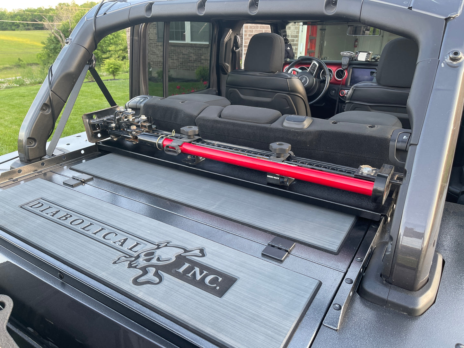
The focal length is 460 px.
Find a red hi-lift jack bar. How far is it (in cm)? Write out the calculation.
Pixel: (226, 156)
Opposite edges: (82, 117), (389, 188)
Apparent span = sqrt((389 - 82)^2 + (188 - 117)^2) = 315 px
Actual span: about 115.2 cm
Depth = focal length * actual span / apparent span = 460 * 115.2 / 315 = 168.2 cm
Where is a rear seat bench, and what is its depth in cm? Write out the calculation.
Pixel: (278, 128)
Opposite edges: (126, 106), (388, 144)
Apparent span = sqrt((388 - 126)^2 + (144 - 106)^2) = 265 px
Actual span: about 101.2 cm
Depth = focal length * actual span / apparent span = 460 * 101.2 / 265 = 175.7 cm
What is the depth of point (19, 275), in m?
1.281
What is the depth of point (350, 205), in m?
1.516
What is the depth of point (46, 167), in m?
1.872
